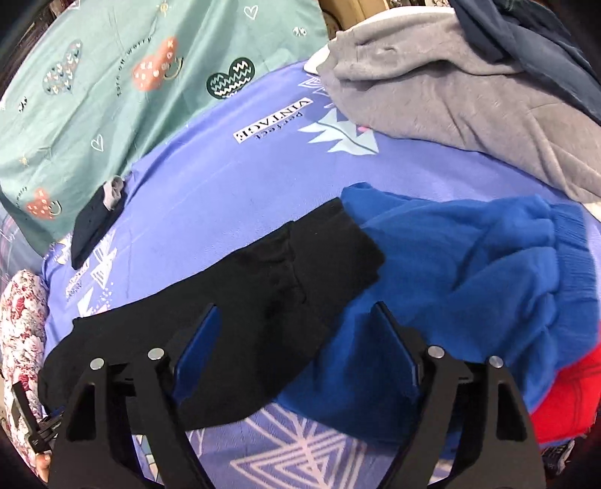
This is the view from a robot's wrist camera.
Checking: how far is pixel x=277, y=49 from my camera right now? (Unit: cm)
Estimated at 47.9 cm.

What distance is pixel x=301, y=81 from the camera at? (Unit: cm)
Estimated at 44.6 cm.

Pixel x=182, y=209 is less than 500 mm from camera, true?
yes

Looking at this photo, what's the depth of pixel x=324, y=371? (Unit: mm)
It's about 113 mm away.

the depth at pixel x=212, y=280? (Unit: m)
The depth is 0.211 m.

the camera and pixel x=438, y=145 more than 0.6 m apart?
no

